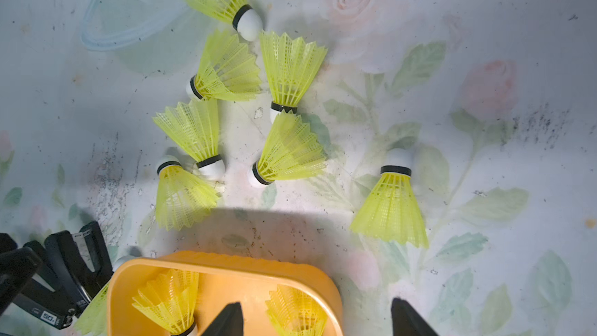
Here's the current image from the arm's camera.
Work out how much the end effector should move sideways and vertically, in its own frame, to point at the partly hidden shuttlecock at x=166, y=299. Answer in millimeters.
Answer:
Move the gripper 156 mm left and 135 mm down.
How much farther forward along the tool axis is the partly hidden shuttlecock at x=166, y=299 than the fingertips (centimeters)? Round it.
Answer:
11 cm along the approach axis.
